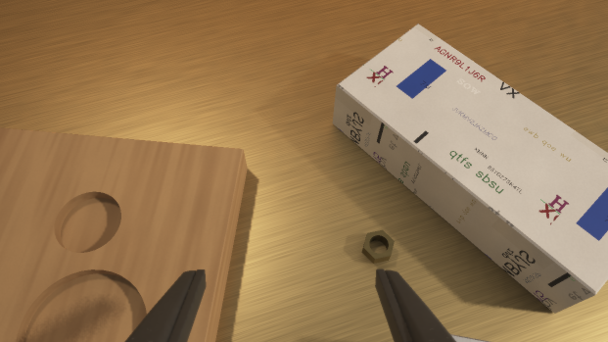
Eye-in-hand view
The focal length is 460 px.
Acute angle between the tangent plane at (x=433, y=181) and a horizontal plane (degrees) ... 90
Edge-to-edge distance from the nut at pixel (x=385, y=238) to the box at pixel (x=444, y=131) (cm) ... 2.8
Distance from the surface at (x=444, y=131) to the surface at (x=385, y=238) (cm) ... 5.5
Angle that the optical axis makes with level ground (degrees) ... 60
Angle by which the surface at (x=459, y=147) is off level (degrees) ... 0
